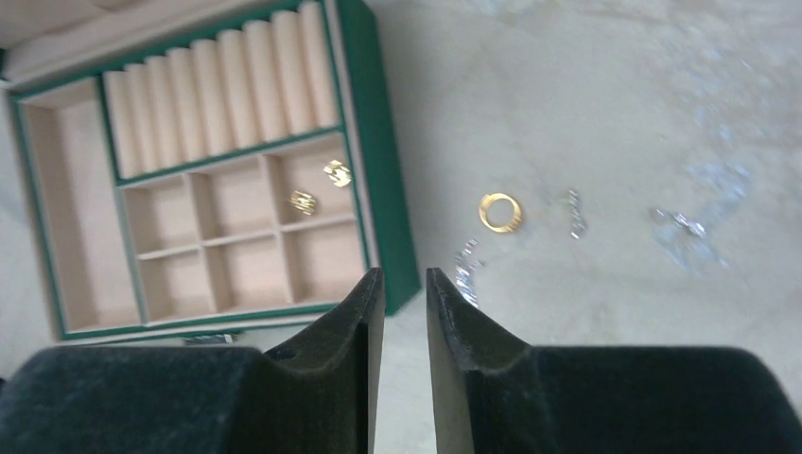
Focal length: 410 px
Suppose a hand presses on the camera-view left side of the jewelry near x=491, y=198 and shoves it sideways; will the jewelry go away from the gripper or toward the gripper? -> away from the gripper
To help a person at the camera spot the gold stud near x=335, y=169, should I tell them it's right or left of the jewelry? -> left
